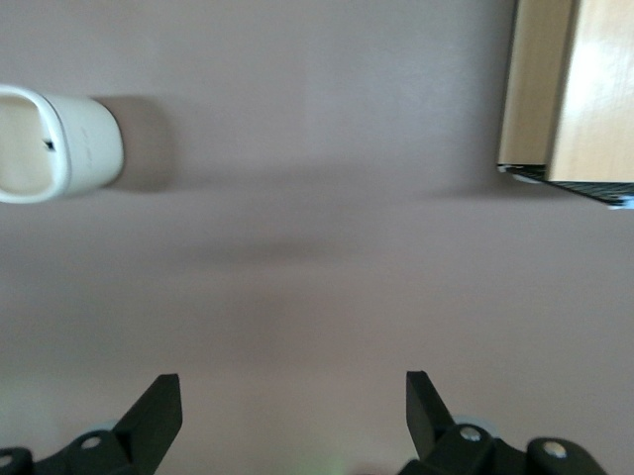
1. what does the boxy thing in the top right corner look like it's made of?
light-coloured wood
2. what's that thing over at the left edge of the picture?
it's a white, rounded cup-like container.
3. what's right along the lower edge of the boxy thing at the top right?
a thin dark ridged strip
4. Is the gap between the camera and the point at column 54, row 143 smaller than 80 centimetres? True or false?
True.
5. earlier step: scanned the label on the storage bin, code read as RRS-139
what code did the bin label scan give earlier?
the bin label scan gave RRS-139.
